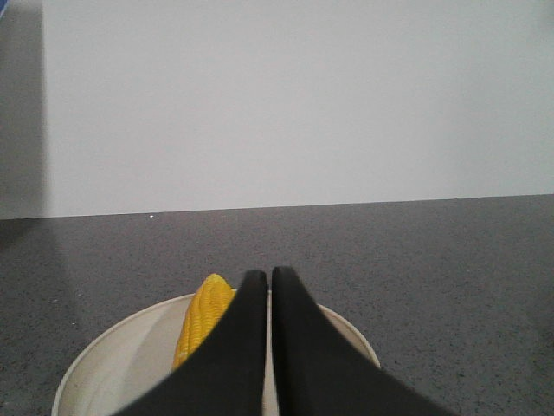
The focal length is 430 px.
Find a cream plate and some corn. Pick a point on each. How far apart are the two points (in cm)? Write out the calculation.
Cream plate: at (104, 359), depth ≈ 30.0 cm
Corn: at (202, 316), depth ≈ 29.0 cm
Offset in the image plane ≈ 7.6 cm
Depth offset = 30.0 - 29.0 = 1.0 cm
Straight-line distance = √(offset in the image plane² + depth offset²) = √(7.6² + 1.0²) = 7.7 cm
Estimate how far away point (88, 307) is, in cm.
40.3
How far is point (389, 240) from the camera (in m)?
0.545
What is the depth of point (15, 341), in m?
0.352
